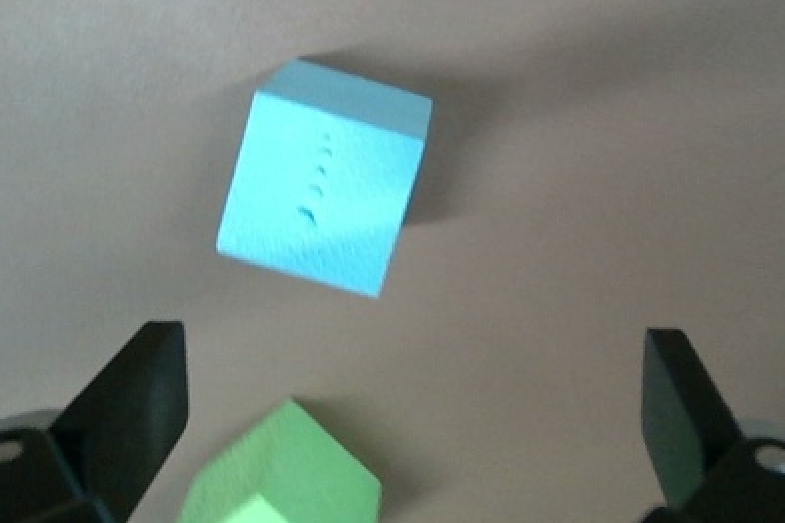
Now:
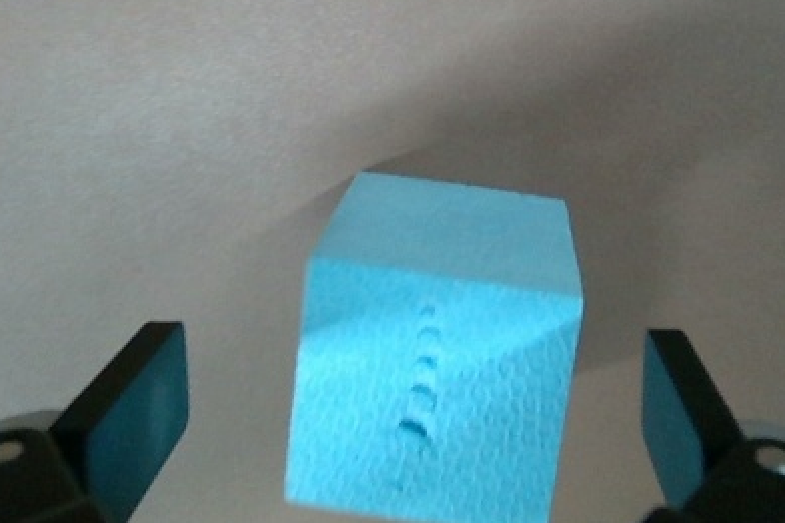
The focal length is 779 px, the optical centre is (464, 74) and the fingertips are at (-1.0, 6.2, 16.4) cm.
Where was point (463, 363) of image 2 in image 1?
[344, 174]
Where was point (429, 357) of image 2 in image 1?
[323, 168]
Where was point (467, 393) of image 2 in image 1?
[344, 194]
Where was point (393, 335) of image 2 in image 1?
[302, 150]
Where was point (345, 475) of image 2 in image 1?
[258, 237]
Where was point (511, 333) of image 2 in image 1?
[376, 158]
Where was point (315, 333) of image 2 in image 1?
[253, 141]
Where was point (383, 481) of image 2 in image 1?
[282, 245]
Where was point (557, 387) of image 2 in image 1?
[400, 196]
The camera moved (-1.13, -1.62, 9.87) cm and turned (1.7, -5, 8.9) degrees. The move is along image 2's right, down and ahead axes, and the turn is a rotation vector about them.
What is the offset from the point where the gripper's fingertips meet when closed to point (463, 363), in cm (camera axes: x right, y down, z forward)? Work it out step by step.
Match in image 1: (344, 174)
Lens distortion: small
Corrected for the turn = (344, 174) rotated by (-1.7, 5, -8.9) degrees = (431, 209)
Shift in y = 209 - 363 = -154 px
Pixels from centre = 209 - 74 = 135 px
Depth = (focal length * move down - pixels from centre * move ahead) / shift = (779 * (-1.62) - 135 * 9.87) / (-154) = (-1261.98 - 1332.45) / (-154) = -2594.43 / (-154) = 16.8 cm
Right of the camera = (x - centre x) * depth / focal length = (463 - 464) * 16.8 / 779 = 0.0 cm
Down from the camera = (y - centre y) * depth / focal length = (363 - 74) * 16.8 / 779 = 6.2 cm
From the fingertips = (right, down, depth) - fingertips = (0.0, 6.2, 16.8) - (-1.0, 6.2, 16.4) = (1.0, 0.0, 0.4) cm
If I closed now, would that point be between the fingertips? yes
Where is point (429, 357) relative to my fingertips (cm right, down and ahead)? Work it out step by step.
Match in image 1: (323, 168)
Lens distortion: small
Corrected for the turn = (323, 168) rotated by (-1.7, 5, -8.9) degrees = (409, 206)
Shift in y = 206 - 357 = -151 px
Pixels from centre = 206 - 74 = 132 px
Depth = (focal length * move down - pixels from centre * move ahead) / shift = (779 * (-1.62) - 132 * 9.87) / (-151) = (-1261.98 - 1302.84) / (-151) = -2564.82 / (-151) = 17.0 cm
Right of the camera = (x - centre x) * depth / focal length = (429 - 464) * 17.0 / 779 = -0.8 cm
Down from the camera = (y - centre y) * depth / focal length = (357 - 74) * 17.0 / 779 = 6.2 cm
From the fingertips = (right, down, depth) - fingertips = (-0.8, 6.2, 17.0) - (-1.0, 6.2, 16.4) = (0.2, 0.0, 0.6) cm
If I closed now, would that point be between the fingertips? maybe
